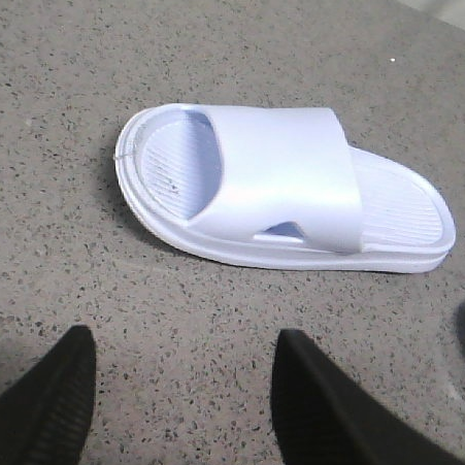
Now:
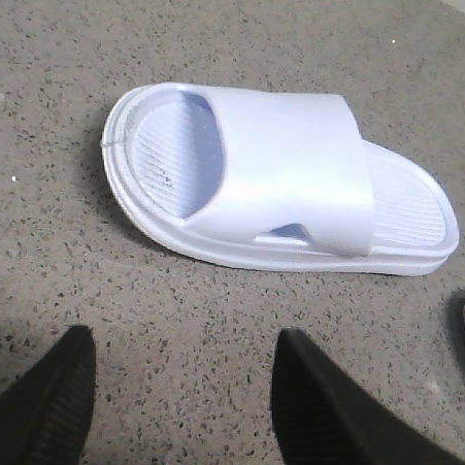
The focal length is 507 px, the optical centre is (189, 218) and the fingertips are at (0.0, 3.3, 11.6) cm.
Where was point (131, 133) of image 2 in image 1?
[140, 147]
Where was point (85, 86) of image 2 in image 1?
[100, 110]
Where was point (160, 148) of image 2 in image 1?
[167, 161]
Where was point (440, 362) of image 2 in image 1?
[444, 354]
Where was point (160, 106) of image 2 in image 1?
[166, 124]
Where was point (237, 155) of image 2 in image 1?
[234, 163]
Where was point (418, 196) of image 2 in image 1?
[414, 199]
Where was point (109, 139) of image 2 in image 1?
[121, 153]
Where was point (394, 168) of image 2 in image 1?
[390, 174]
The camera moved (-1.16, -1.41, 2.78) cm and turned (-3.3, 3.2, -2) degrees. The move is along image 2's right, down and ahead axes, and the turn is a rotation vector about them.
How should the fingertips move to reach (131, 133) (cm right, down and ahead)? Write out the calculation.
Same point in image 1: (140, 147)
Lens distortion: small
With the camera's turn undone = (140, 147) rotated by (3.3, -3.2, 2) degrees = (114, 114)
Shift in y = 114 - 133 = -19 px
Pixels from centre = 114 - 218 = -104 px
Depth = (focal length × move down - pixels from centre × move ahead) / shift = (507 × (-1.41) - (-104) × 2.78) / (-19) = (-714.87 - (-289.12)) / (-19) = -425.75 / (-19) = 22.4 cm
Right of the camera = (x - centre x) × depth / focal length = (131 - 189) × 22.4 / 507 = -2.6 cm
Down from the camera = (y - centre y) × depth / focal length = (133 - 218) × 22.4 / 507 = -3.8 cm
From the fingertips = (right, down, depth) - fingertips = (-2.6, -3.8, 22.4) - (0.0, 3.3, 11.6) = (-2.6, -7.1, 10.8) cm
Between the fingers? no
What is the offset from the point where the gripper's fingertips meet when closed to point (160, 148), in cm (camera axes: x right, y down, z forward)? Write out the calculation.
Same point in image 1: (167, 161)
Lens distortion: small
With the camera's turn undone = (167, 161) rotated by (3.3, -3.2, 2) degrees = (141, 130)
Shift in x = 141 - 160 = -19 px
Pixels from centre = 141 - 189 = -48 px
Depth = (focal length × move right - pixels from centre × move ahead) / shift = (507 × (-1.16) - (-48) × 2.78) / (-19) = (-588.12 - (-133.44)) / (-19) = -454.68 / (-19) = 23.9 cm
Right of the camera = (x - centre x) × depth / focal length = (160 - 189) × 23.9 / 507 = -1.4 cm
Down from the camera = (y - centre y) × depth / focal length = (148 - 218) × 23.9 / 507 = -3.3 cm
From the fingertips = (right, down, depth) - fingertips = (-1.4, -3.3, 23.9) - (0.0, 3.3, 11.6) = (-1.4, -6.6, 12.3) cm
Between the fingers? no
